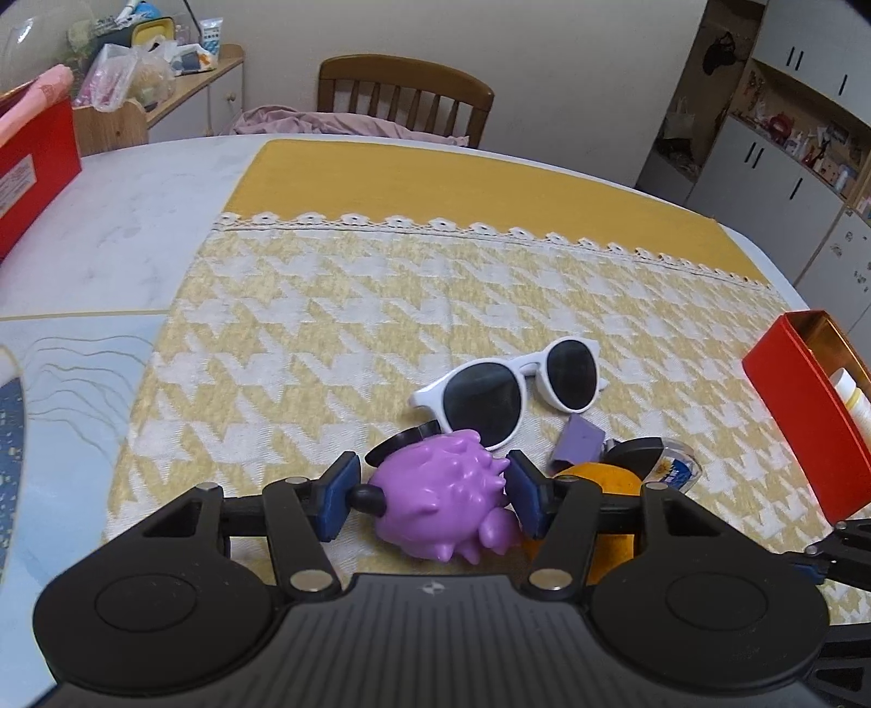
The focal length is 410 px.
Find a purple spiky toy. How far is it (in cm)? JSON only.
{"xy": [435, 506], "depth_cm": 12.3}
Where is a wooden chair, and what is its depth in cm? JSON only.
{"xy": [405, 98], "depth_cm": 88.8}
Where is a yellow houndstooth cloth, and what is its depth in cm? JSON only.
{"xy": [326, 338], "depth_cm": 22.1}
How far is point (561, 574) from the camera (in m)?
0.061
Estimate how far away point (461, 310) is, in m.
0.255
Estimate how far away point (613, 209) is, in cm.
42.4
